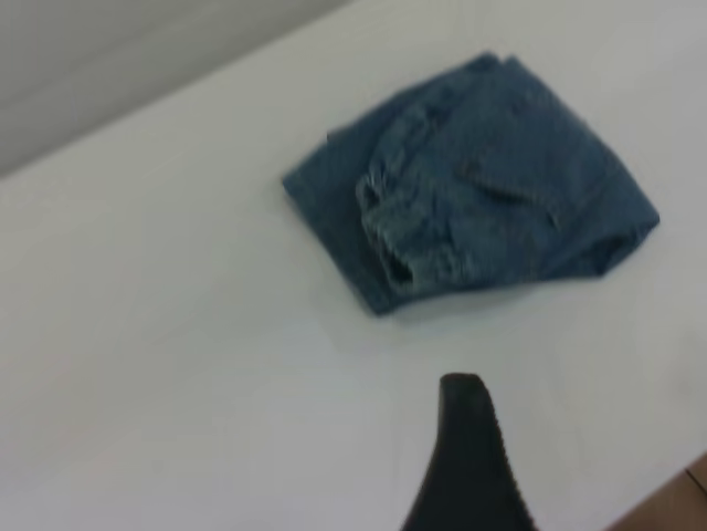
depth of the pants at pixel (486, 178): 59 centimetres.
depth of the spot at (380, 143): 62 centimetres.
depth of the spot at (268, 311): 60 centimetres.
depth of the spot at (354, 434): 55 centimetres.
